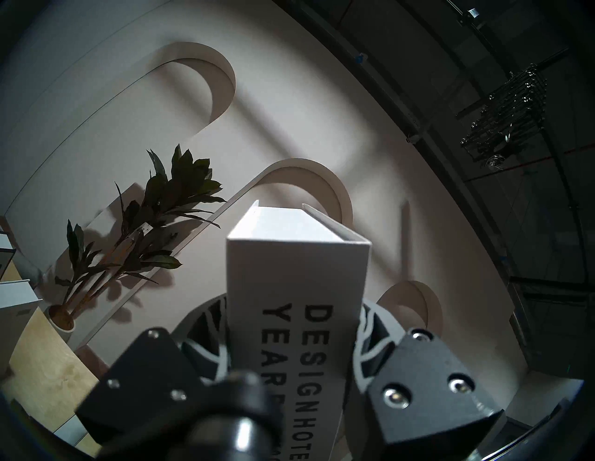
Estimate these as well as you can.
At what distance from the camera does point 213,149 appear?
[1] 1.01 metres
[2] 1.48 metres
2
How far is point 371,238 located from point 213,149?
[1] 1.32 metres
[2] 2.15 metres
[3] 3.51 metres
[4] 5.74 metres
1
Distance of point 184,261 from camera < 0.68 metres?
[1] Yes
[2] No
2
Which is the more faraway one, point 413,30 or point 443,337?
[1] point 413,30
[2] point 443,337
1
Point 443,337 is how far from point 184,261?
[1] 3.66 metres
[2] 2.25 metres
2
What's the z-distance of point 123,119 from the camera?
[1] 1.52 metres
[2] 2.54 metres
1
